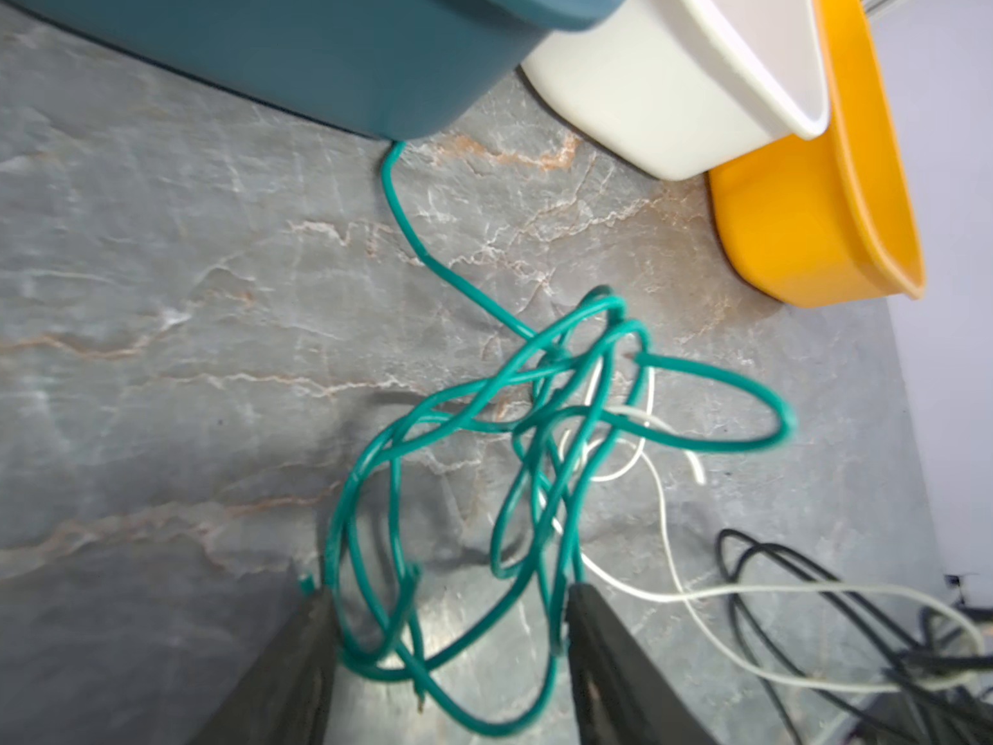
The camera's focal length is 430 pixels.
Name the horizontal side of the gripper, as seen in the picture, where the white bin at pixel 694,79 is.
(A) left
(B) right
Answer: B
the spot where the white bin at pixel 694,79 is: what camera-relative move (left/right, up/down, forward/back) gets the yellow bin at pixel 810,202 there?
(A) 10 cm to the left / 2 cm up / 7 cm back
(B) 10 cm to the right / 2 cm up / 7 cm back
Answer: A
